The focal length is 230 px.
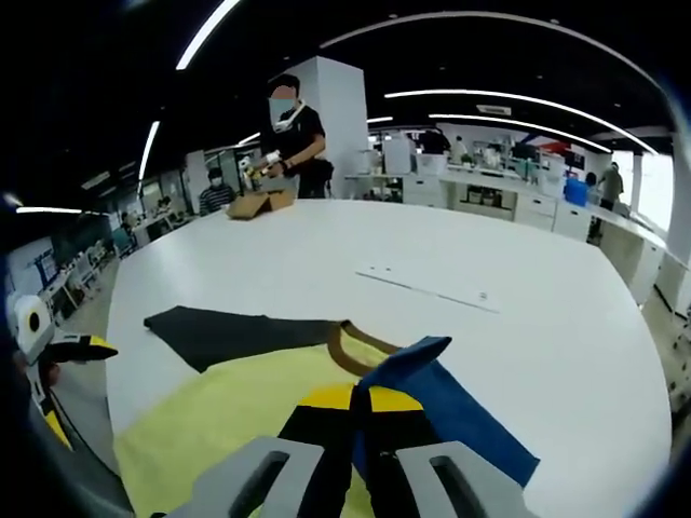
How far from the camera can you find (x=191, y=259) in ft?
2.22

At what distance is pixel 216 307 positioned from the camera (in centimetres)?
40.9

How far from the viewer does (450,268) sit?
1.522 ft

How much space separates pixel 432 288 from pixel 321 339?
222mm

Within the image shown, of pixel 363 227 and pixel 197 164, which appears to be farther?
pixel 197 164

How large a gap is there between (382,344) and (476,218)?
70.3cm

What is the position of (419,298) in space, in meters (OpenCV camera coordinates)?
(0.112, 0.036, 0.384)

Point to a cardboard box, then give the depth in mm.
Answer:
[259, 203], 1075 mm

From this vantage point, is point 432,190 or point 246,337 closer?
point 246,337

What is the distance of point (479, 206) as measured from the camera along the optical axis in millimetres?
3768

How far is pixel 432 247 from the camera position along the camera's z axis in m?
0.56

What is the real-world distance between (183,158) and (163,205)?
4.273 feet

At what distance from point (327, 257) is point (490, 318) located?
390 mm

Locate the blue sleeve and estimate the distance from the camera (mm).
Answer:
[454, 410], 193 mm

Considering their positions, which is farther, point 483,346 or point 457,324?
point 457,324

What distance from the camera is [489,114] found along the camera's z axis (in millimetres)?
3921

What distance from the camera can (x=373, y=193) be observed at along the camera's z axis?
10.089ft

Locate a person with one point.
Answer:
(292, 140)

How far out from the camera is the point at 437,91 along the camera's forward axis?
390.7 centimetres

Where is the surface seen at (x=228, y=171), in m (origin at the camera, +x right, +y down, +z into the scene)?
(-3.344, -2.826, 4.921)
